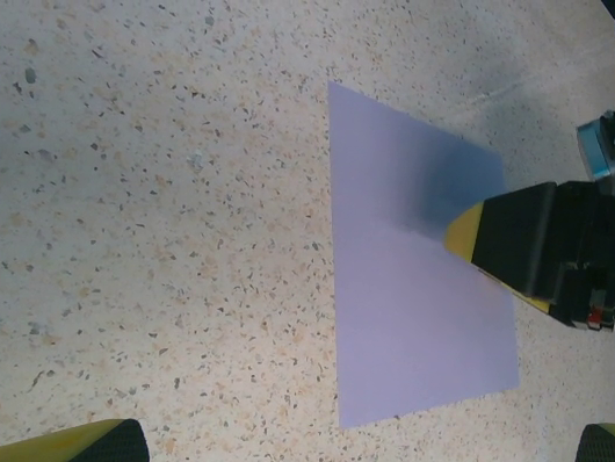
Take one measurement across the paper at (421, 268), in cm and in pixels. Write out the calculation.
Actual size: about 19.3 cm
Opposite edges: (413, 120), (429, 406)
Apparent size = sqrt((429 - 413)^2 + (406 - 120)^2) = 286 px
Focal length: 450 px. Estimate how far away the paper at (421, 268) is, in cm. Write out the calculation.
Depth = focal length * actual size / apparent size = 450 * 19.3 / 286 = 30.4 cm
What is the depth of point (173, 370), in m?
0.183
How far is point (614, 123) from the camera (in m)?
0.264
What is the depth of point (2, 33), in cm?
15.5
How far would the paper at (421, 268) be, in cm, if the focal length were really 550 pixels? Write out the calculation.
Depth = focal length * actual size / apparent size = 550 * 19.3 / 286 = 37.1 cm
